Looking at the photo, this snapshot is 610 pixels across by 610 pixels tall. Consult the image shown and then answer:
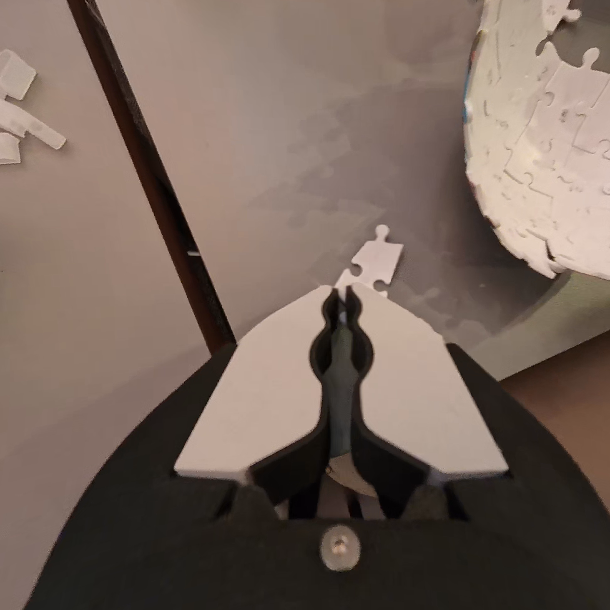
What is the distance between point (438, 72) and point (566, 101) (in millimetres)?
60

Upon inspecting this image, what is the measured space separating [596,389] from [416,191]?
0.17m

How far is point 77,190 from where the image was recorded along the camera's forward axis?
170mm

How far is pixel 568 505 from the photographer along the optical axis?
0.05 meters

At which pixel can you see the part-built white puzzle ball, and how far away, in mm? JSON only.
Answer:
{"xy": [592, 139], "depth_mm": 144}

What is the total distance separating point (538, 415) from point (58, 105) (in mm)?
299

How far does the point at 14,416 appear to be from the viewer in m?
0.16

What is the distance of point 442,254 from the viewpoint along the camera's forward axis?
5.90 inches

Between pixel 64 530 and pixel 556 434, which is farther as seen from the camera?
pixel 556 434

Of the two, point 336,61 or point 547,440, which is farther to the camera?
point 336,61

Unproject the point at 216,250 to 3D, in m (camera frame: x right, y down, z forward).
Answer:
(-0.037, -0.024, 0.154)

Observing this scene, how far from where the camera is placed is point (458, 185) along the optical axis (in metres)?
0.15

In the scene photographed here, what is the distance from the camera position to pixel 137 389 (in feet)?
0.53

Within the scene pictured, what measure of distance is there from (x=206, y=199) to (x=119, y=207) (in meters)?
0.04

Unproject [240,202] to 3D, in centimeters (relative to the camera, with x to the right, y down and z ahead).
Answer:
(-2.7, -4.6, 15.6)

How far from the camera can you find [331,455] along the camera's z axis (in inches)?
5.68

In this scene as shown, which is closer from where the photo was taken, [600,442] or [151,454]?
[151,454]

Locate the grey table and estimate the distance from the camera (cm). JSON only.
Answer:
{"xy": [289, 66], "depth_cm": 16.0}

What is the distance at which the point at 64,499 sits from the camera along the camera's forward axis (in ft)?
0.52
